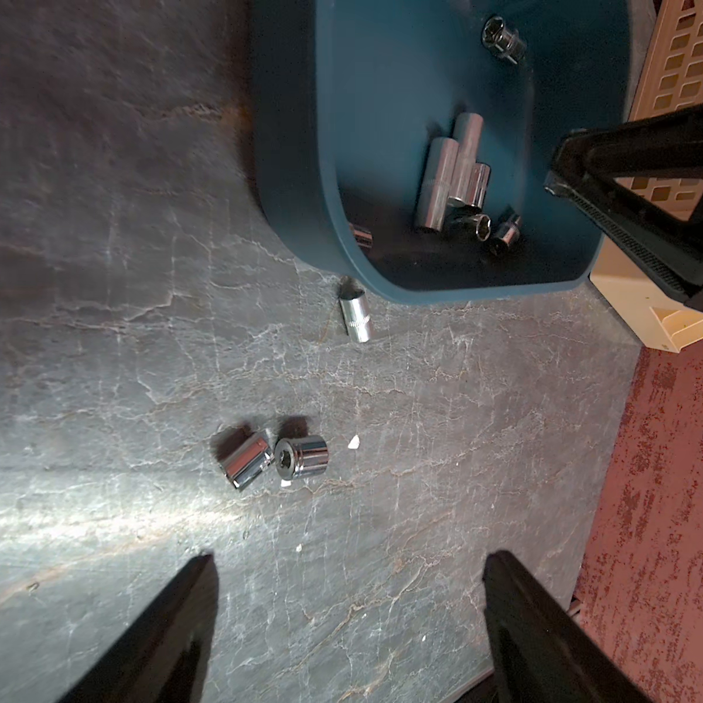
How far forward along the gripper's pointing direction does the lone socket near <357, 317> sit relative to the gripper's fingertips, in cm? Estimated 13.1 cm.
